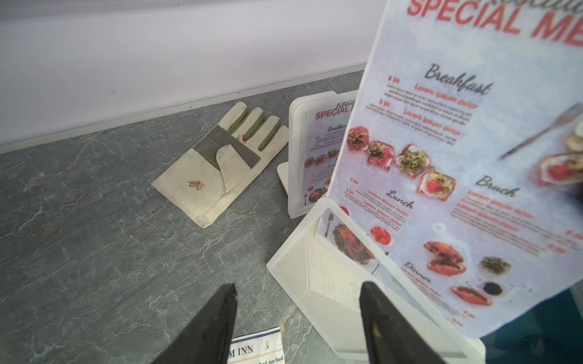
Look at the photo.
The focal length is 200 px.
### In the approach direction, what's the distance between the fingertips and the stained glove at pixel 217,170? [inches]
About 11.8 inches.

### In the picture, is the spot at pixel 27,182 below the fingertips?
No.

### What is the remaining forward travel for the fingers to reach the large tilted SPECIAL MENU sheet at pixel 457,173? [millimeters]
About 47 millimeters.

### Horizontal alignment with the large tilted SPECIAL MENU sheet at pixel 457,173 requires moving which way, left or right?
Right.

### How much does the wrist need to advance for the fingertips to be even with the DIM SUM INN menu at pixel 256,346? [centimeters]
About 10.1 centimeters.

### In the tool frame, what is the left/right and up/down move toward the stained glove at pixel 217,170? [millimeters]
Left 148 millimeters, down 77 millimeters.

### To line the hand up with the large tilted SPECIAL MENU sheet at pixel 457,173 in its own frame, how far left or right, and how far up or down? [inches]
Right 3.8 inches, up 1.4 inches.

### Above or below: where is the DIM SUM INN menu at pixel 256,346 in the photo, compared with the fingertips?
Below.

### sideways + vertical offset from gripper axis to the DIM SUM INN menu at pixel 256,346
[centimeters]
Left 5.6 centimeters, down 25.2 centimeters.

